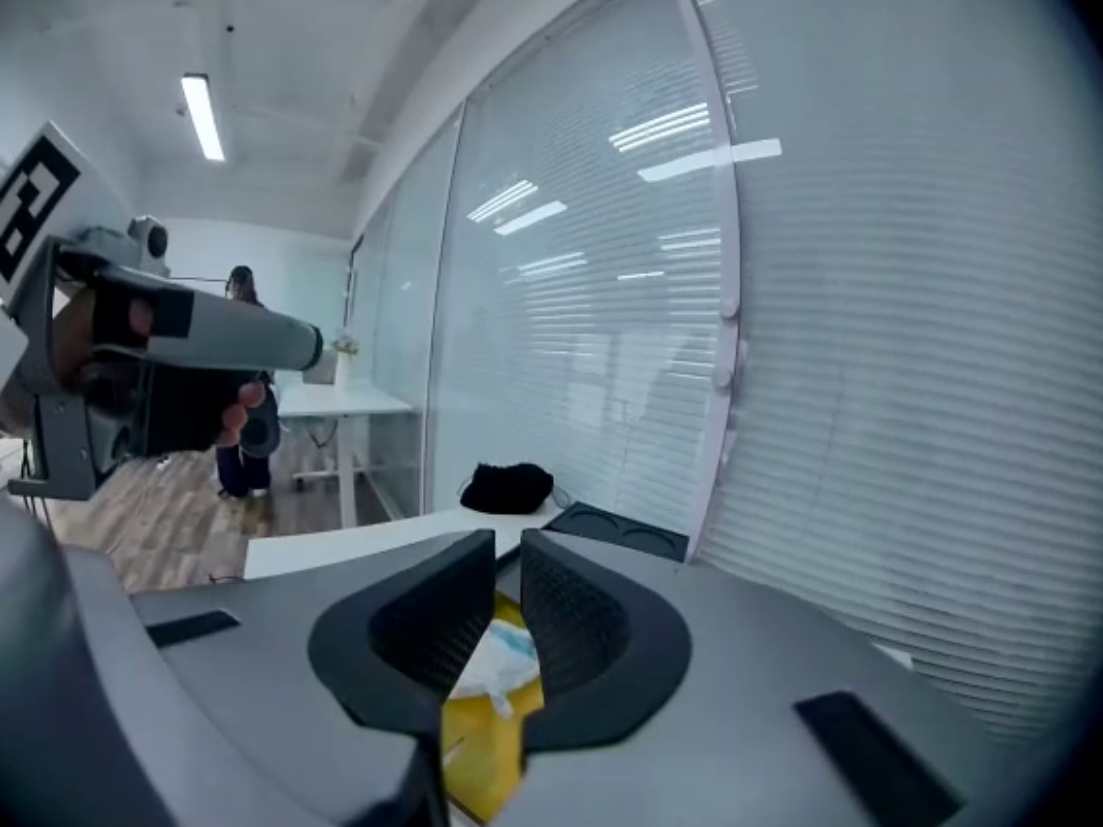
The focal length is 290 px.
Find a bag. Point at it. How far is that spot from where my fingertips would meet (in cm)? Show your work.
Where the fingertips would meet: at (502, 519), depth ≈ 10.7 cm
Bag: at (501, 488), depth ≈ 60.3 cm
Forward = object depth - fingertip depth = 60.3 - 10.7 = 49.6 cm
Right of the fingertips ≈ -3.3 cm
Down from the fingertips ≈ 17.4 cm
Total distance = √(forward² + right² + down²) = √(49.6² + (-3.3)² + 17.4²) = 52.7 cm
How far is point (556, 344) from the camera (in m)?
0.693
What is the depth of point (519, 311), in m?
0.798
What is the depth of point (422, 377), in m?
1.265
